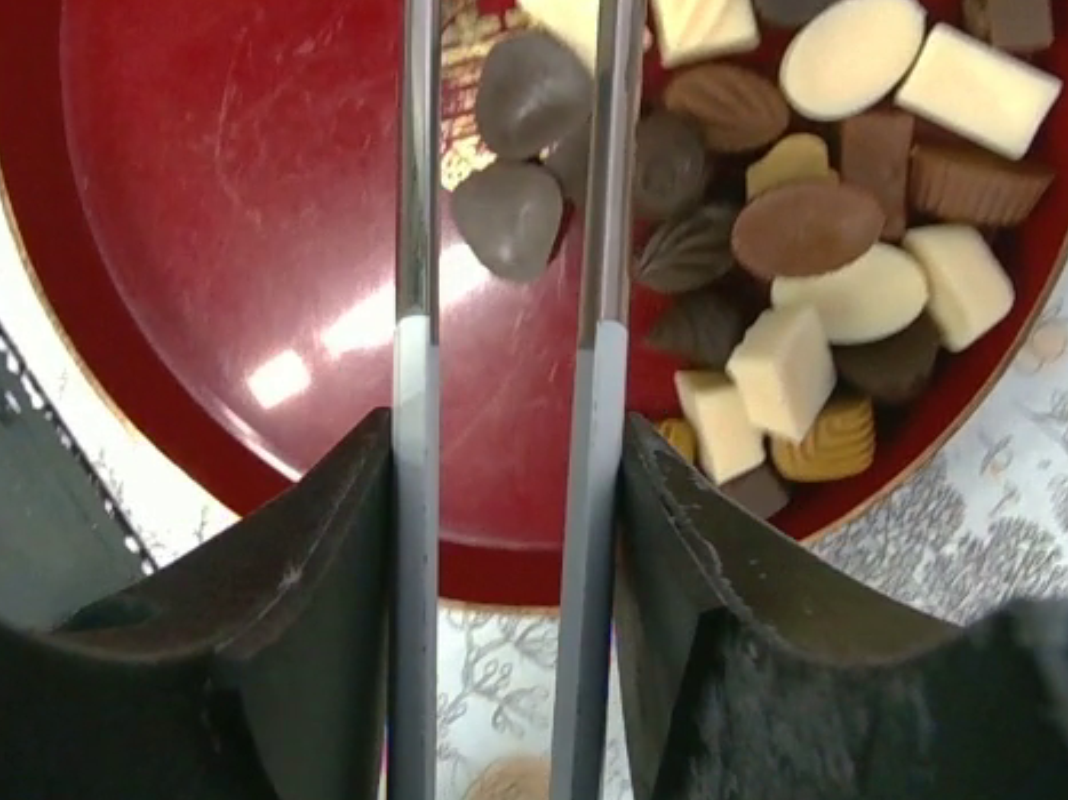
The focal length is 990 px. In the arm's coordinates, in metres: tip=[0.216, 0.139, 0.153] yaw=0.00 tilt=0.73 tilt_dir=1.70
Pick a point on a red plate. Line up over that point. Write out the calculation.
Red plate: at (220, 94)
Going straight down, the gripper lands at: (572, 298)
Offset right in the picture ≈ -0.105 m
Offset up in the picture ≈ 0.061 m
Picture right, in the arm's axes = (cos(yaw), sin(yaw)) = (cos(0.00), sin(0.00)) = (1.000, 0.000)
Picture up, in the arm's axes = (-sin(yaw), cos(yaw)) = (0.000, 1.000)
Move = offset right × picture right + offset up × picture up = -0.105 × (1.000, 0.000) + 0.061 × (0.000, 1.000) = (-0.105, 0.061) m
Goal = tip + move = (0.216, 0.139) + (-0.105, 0.061) = (0.111, 0.200) m
Distance to move = √((-0.105)² + 0.061²) = 0.121 m
Lined up before moving (within 0.02 m)? 0.121 ≥ 0.02, so no
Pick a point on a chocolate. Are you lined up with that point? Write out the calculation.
Chocolate: at (803, 197)
Going straight down, the gripper lands at: (572, 298)
Offset right in the picture ≈ 0.060 m
Offset up in the picture ≈ 0.031 m
Picture right, in the arm's axes = (cos(yaw), sin(yaw)) = (cos(0.00), sin(0.00)) = (1.000, 0.000)
Picture up, in the arm's axes = (-sin(yaw), cos(yaw)) = (0.000, 1.000)
Move = offset right × picture right + offset up × picture up = 0.060 × (1.000, 0.000) + 0.031 × (0.000, 1.000) = (0.060, 0.031) m
Goal = tip + move = (0.216, 0.139) + (0.060, 0.031) = (0.276, 0.170) m
Distance to move = √(0.060² + 0.031²) = 0.068 m
Lined up (within 0.02 m)? 0.068 ≥ 0.02, so no
